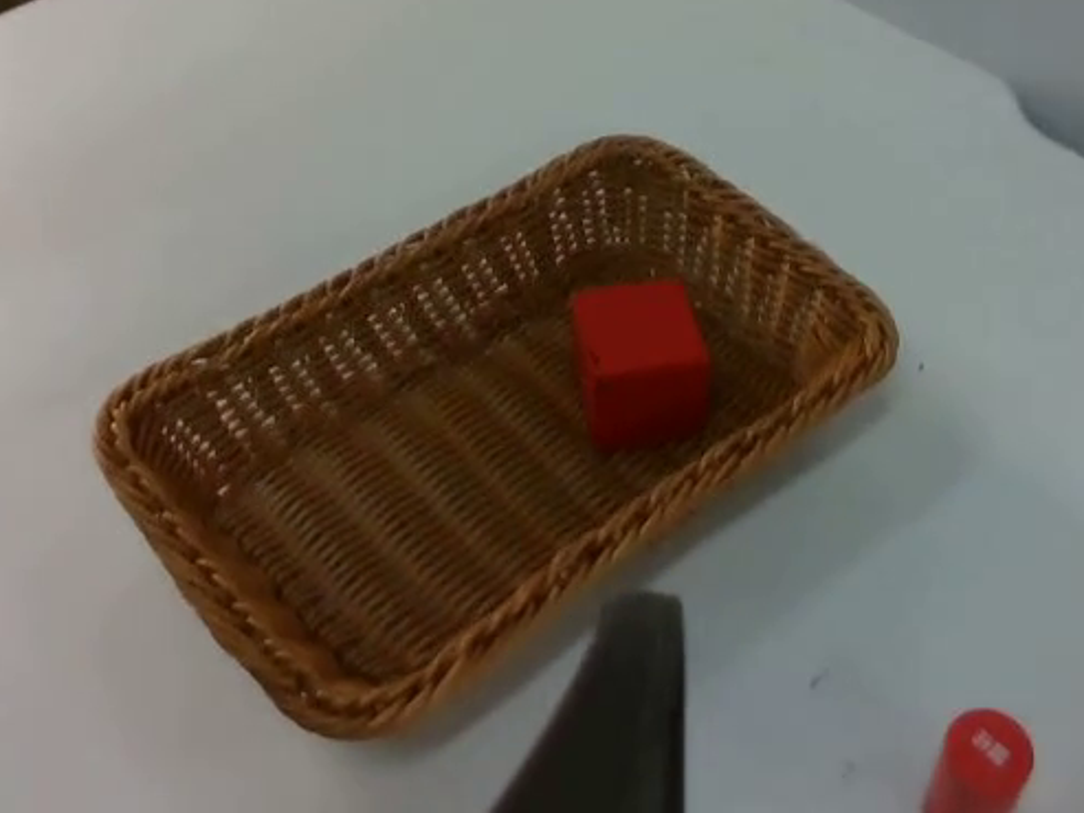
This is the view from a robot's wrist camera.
If the cube at (640,350) were set centered on the basket at (368,482), would some of the basket at (368,482) still show around it when seen from above?
yes

Is it a mistake to try to cover the cube at (640,350) with a cloth cut exactly to the outline of the basket at (368,482)?
no

